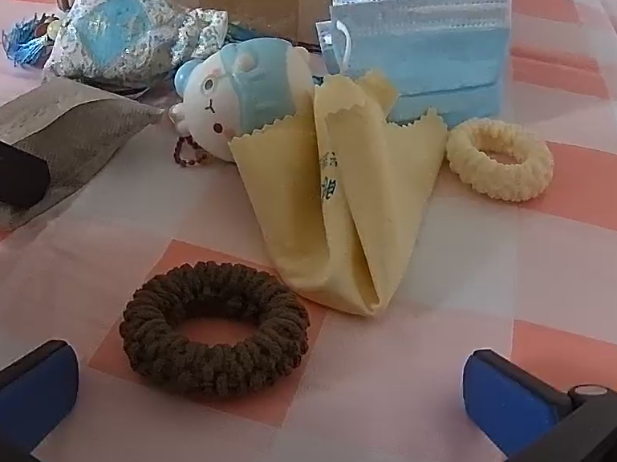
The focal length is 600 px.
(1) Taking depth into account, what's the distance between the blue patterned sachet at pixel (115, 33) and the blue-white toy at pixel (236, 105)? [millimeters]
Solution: 79
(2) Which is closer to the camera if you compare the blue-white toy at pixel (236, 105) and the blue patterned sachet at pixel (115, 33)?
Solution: blue-white toy
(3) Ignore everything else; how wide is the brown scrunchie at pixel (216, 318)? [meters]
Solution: 0.049
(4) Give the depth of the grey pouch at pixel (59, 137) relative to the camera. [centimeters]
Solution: 21.0
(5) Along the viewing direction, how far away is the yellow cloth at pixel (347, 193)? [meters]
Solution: 0.173
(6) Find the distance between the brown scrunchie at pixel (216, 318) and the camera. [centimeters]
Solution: 16.5
